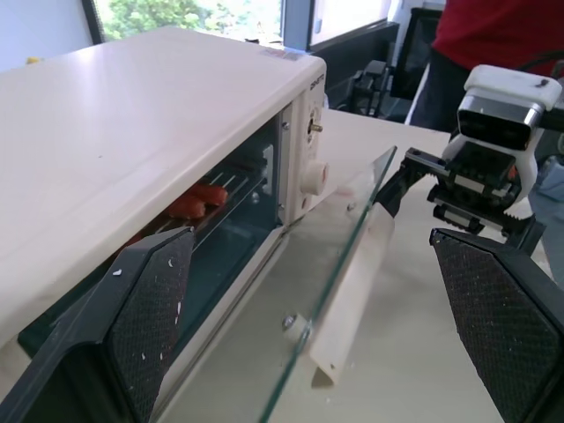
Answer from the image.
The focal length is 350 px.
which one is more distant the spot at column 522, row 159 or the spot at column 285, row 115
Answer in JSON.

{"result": "spot at column 285, row 115"}

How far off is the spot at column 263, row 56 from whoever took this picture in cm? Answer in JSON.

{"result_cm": 30.3}

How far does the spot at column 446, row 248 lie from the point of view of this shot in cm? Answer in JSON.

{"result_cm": 9.6}

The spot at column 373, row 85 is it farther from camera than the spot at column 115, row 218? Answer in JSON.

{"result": true}

